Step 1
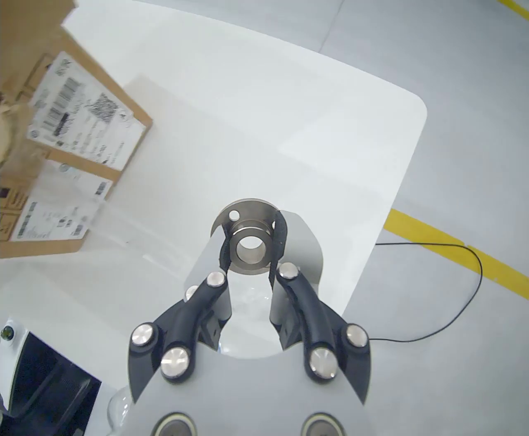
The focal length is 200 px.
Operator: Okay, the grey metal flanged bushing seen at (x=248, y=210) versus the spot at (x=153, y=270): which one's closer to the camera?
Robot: the grey metal flanged bushing seen at (x=248, y=210)
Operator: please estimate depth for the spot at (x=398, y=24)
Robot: 876 millimetres
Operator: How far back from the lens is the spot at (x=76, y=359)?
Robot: 290 millimetres
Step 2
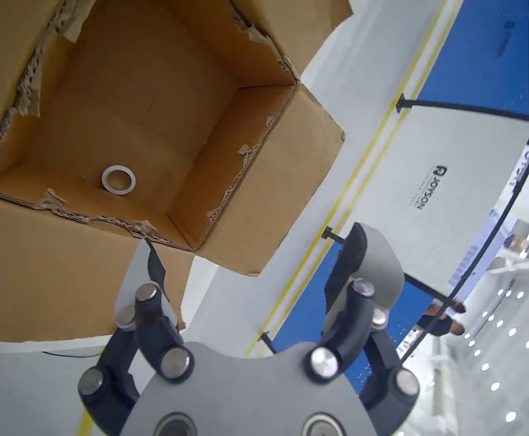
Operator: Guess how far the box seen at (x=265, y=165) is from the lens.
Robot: 285 millimetres
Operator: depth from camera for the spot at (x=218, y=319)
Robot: 1598 millimetres
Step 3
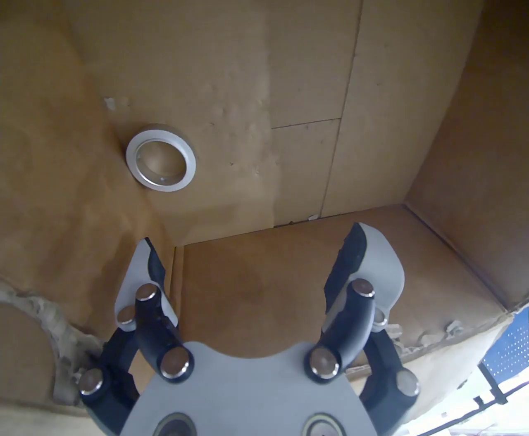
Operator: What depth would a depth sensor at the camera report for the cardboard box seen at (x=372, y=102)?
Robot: 158 millimetres
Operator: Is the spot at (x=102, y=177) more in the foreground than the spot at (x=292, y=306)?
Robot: yes
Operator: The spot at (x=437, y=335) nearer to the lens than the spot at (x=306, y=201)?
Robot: yes
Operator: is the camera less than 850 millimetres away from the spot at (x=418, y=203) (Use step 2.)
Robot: no
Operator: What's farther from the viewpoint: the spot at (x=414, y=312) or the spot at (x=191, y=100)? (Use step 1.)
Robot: the spot at (x=414, y=312)
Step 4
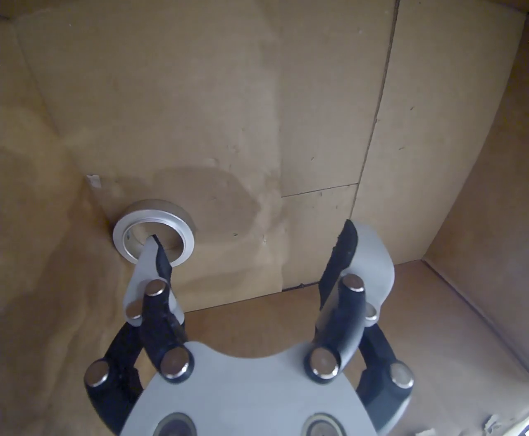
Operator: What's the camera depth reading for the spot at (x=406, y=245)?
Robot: 204 millimetres
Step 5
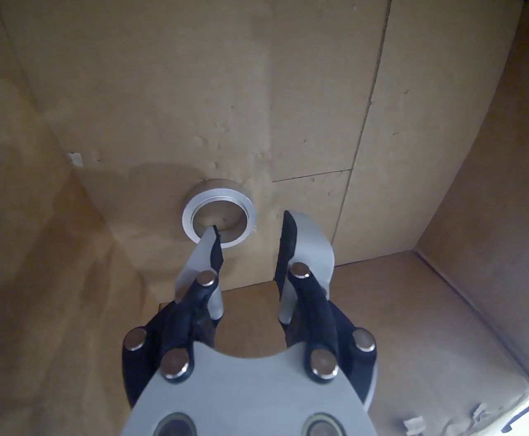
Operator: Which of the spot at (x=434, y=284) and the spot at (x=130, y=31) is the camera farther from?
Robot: the spot at (x=434, y=284)
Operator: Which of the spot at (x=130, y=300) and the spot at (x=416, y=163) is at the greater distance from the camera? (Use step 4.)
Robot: the spot at (x=416, y=163)
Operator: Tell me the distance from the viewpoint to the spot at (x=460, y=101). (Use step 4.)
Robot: 120 millimetres
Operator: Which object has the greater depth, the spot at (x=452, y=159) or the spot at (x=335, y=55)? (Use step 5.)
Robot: the spot at (x=452, y=159)
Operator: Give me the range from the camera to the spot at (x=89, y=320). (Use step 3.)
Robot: 85 millimetres
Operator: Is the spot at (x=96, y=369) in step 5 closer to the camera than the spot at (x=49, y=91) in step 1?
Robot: yes
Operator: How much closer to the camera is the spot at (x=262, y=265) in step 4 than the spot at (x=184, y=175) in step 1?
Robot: 111 millimetres
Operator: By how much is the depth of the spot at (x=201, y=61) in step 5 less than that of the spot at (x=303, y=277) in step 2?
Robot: 1985 millimetres
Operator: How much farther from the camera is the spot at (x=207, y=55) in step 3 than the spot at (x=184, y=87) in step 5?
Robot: 25 millimetres
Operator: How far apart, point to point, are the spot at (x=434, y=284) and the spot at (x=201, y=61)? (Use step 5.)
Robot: 271 millimetres
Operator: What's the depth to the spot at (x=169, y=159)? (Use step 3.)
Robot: 162 millimetres
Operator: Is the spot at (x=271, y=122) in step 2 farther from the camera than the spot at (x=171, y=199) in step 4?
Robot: yes
